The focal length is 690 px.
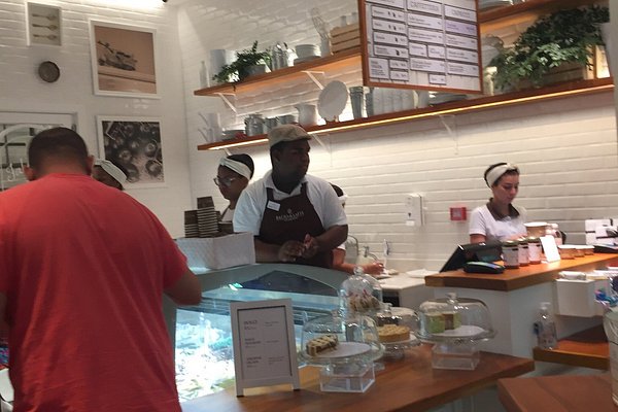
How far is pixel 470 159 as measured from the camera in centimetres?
531

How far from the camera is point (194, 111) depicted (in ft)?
25.3

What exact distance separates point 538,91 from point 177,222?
4454 millimetres

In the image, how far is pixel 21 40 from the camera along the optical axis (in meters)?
6.52

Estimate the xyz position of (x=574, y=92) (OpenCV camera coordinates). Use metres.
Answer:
(1.69, -0.73, 4.37)

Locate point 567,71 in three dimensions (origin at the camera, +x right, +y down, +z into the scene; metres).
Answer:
(1.64, -0.85, 4.35)

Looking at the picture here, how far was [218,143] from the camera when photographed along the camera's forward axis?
698cm

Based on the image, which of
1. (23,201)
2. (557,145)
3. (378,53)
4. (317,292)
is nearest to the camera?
(23,201)

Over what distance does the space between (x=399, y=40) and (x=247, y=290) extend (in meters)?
1.66

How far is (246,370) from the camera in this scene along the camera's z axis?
231 cm

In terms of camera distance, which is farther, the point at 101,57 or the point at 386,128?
the point at 101,57

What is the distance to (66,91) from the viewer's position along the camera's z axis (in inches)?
269

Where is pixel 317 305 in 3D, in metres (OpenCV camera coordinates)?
(0.04, 0.42, 2.92)

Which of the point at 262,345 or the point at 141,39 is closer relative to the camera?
the point at 262,345

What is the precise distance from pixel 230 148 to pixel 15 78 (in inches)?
85.2

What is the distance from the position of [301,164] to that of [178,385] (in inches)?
64.4

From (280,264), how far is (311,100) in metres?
3.97

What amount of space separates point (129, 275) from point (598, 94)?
3.70 metres

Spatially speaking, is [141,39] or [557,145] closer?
[557,145]

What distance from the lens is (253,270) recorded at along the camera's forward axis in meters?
2.51

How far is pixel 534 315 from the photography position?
2996 mm

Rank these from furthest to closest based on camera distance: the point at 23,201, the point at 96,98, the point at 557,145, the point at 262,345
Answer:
the point at 96,98 > the point at 557,145 > the point at 262,345 > the point at 23,201

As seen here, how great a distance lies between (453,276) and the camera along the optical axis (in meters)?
3.03
